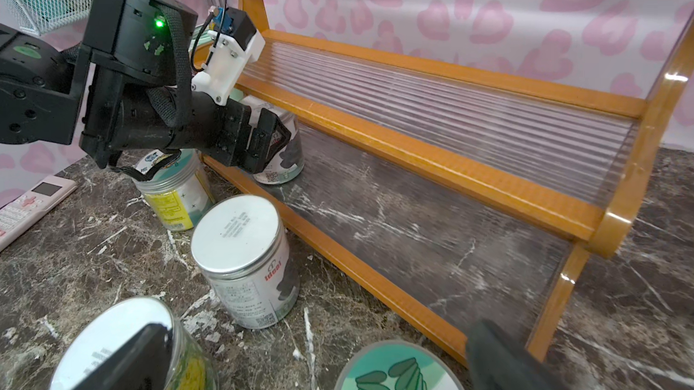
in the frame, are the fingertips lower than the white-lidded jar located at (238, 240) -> Yes.
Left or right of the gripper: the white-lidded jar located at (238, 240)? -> Left.
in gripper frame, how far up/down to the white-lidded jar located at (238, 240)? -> Down by 3.7 inches.
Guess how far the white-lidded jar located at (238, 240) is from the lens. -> About 11.0 inches.
